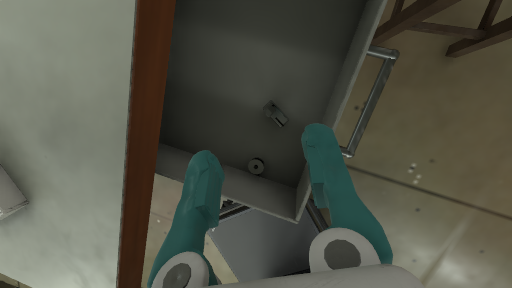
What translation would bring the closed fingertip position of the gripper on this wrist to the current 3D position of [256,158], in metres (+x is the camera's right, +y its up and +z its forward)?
(-0.002, -0.013, 0.160)

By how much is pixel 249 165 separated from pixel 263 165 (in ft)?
0.06

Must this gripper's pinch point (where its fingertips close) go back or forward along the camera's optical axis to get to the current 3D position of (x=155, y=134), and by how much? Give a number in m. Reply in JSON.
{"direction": "forward", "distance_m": 0.081}

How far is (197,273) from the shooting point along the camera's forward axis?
66 mm

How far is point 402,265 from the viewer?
0.98 metres

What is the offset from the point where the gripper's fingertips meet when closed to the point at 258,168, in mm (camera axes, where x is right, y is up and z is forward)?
(1, -26, 156)

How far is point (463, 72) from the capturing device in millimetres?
735

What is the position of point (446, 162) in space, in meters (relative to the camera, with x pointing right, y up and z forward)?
(0.733, -0.071, 0.823)

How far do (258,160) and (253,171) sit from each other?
1.7 centimetres

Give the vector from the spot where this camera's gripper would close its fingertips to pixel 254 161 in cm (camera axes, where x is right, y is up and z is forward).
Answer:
(-0.5, -1.7, 15.5)

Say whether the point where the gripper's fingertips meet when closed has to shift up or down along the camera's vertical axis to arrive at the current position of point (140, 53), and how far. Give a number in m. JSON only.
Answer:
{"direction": "up", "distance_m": 0.071}

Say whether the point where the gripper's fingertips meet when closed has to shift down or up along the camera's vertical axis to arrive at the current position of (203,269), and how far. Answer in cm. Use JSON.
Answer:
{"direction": "down", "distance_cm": 3.3}

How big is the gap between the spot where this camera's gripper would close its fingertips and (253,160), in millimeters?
155

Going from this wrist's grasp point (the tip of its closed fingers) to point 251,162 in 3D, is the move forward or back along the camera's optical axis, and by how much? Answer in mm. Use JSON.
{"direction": "forward", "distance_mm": 156}

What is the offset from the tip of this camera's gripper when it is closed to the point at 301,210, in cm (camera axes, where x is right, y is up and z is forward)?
(4.3, -6.1, 9.4)

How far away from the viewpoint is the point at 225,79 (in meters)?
0.27

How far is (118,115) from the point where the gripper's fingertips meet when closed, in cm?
12.0

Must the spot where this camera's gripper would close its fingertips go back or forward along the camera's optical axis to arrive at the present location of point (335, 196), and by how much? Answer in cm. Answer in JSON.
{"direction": "back", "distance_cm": 4.6}

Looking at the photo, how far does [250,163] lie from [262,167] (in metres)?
0.02

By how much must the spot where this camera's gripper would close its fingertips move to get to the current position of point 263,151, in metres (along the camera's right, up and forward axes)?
(0.007, -0.004, 0.158)
